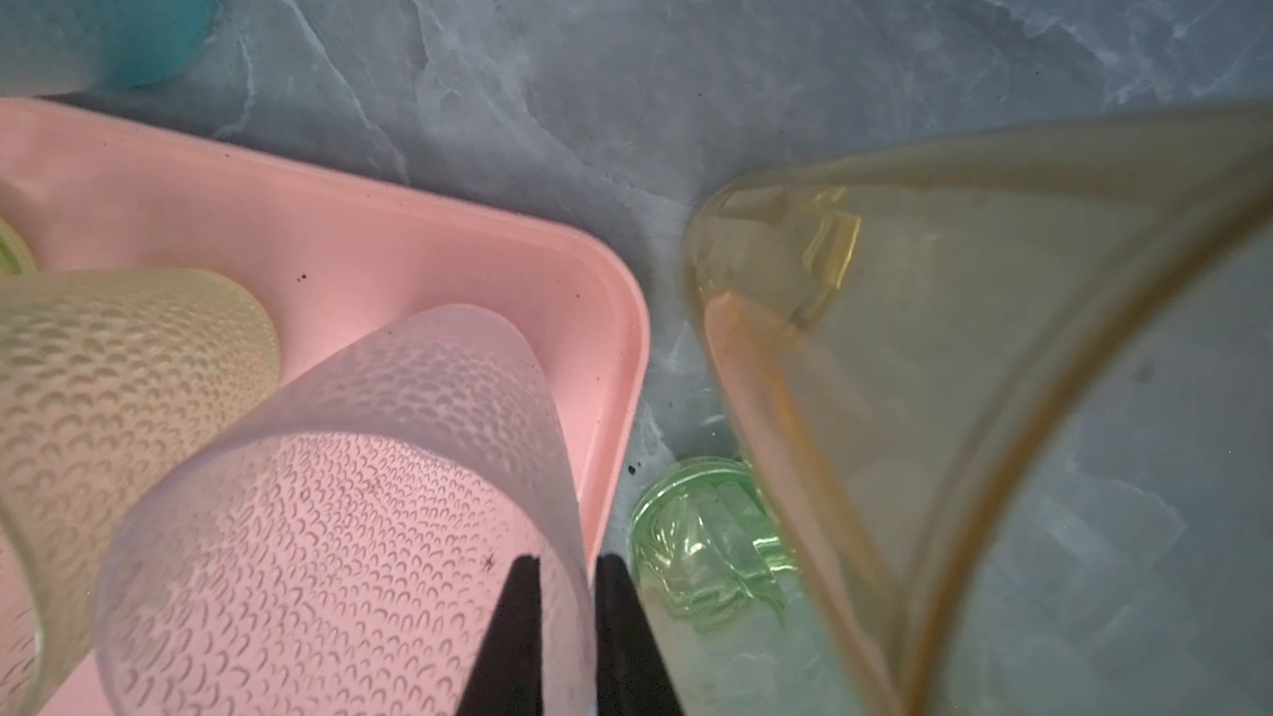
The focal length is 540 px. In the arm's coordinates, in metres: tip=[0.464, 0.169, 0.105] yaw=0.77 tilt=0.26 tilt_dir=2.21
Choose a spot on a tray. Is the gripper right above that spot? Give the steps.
Tray: at (348, 250)
Where the gripper would land: (572, 388)
Offset right in the image: about -0.071 m
Offset up in the image: about 0.043 m
Image right, in the arm's axes = (cos(yaw), sin(yaw)) = (cos(0.77), sin(0.77)) = (0.718, 0.696)
Image up, in the arm's axes = (-sin(yaw), cos(yaw)) = (-0.696, 0.718)
Move = offset right * image right + offset up * image up = -0.071 * (0.718, 0.696) + 0.043 * (-0.696, 0.718) = (-0.081, -0.019) m
Goal = tip + move = (0.464, 0.169) + (-0.081, -0.019) = (0.383, 0.150) m
Length of the move = sqrt((-0.081)^2 + (-0.019)^2) = 0.083 m
Lined up (within 0.02 m)? 0.083 >= 0.02, so no
